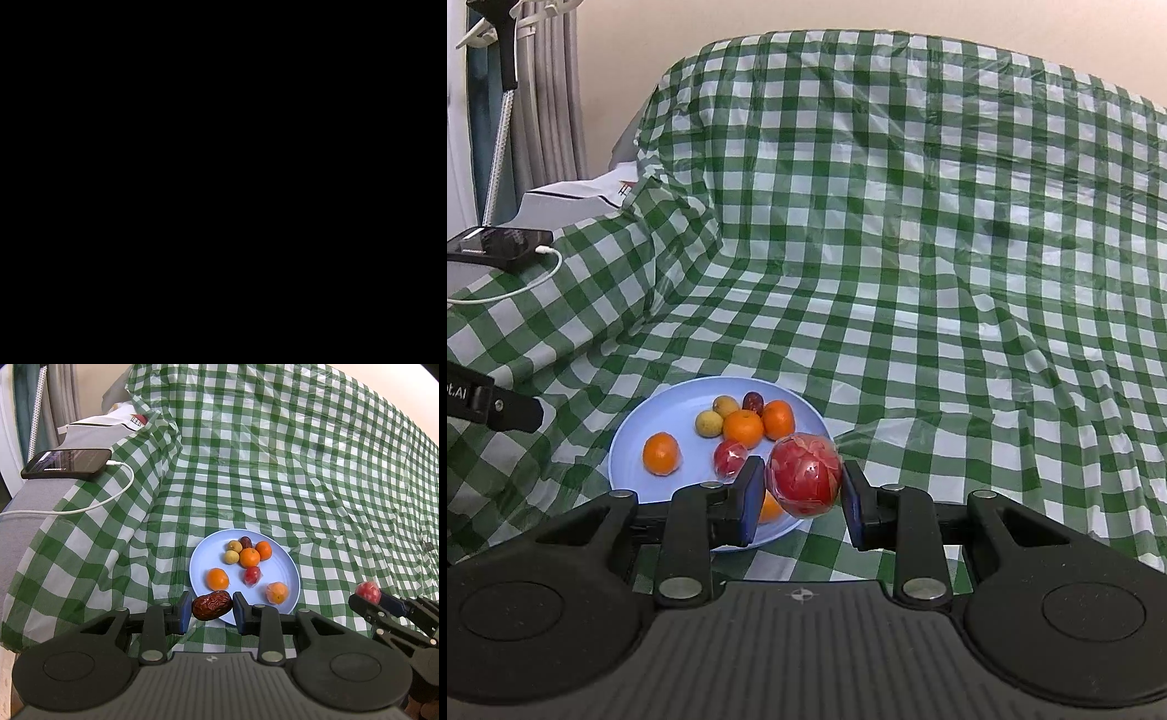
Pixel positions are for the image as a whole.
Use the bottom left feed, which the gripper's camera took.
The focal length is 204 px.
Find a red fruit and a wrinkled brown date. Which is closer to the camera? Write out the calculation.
Red fruit: pixel (368, 591), depth ≈ 16.1 cm
Wrinkled brown date: pixel (212, 605), depth ≈ 13.8 cm
Compare the depths: 13.8 < 16.1
Closer: wrinkled brown date
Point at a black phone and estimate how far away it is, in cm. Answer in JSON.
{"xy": [67, 464], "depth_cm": 23.9}
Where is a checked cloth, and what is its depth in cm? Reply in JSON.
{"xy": [301, 459], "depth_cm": 59.9}
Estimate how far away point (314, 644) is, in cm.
6.2
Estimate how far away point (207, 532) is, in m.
0.413
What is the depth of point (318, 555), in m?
0.421
